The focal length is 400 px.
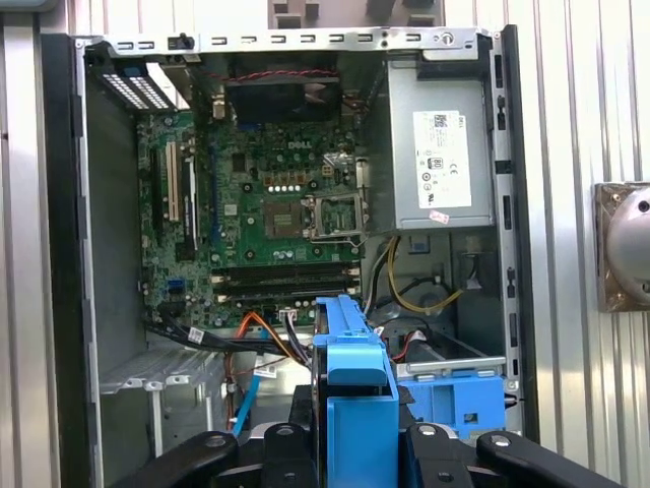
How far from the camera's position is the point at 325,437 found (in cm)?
12.2

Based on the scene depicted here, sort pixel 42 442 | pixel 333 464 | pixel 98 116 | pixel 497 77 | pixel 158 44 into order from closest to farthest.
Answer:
1. pixel 333 464
2. pixel 158 44
3. pixel 497 77
4. pixel 98 116
5. pixel 42 442

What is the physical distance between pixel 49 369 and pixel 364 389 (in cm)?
47.6

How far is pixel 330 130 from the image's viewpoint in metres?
0.459

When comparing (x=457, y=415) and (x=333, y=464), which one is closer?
(x=333, y=464)

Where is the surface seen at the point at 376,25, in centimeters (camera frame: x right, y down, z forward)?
(6.3, -26.7, 47.5)

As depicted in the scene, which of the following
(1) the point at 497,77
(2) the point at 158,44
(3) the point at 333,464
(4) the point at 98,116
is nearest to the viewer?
(3) the point at 333,464

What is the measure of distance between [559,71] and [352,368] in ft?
1.753

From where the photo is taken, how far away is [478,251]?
33.5 centimetres

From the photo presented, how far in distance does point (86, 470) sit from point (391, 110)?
0.354 m

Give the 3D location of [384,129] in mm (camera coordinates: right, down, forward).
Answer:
(52, -104, 346)

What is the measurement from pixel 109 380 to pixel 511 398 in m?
0.321

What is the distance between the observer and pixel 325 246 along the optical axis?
1.498ft

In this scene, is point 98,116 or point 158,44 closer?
point 158,44

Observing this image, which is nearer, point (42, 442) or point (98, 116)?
point (98, 116)

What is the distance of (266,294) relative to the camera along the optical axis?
1.459 feet

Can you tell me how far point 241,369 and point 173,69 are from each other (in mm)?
286

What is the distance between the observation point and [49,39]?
29.1 centimetres

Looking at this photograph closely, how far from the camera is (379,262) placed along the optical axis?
0.453 meters

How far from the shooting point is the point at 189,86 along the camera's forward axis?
15.11 inches

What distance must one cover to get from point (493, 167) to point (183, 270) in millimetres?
330

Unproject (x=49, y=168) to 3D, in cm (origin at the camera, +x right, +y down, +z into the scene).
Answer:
(-19.9, -5.9, 28.9)

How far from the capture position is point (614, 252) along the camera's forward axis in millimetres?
474
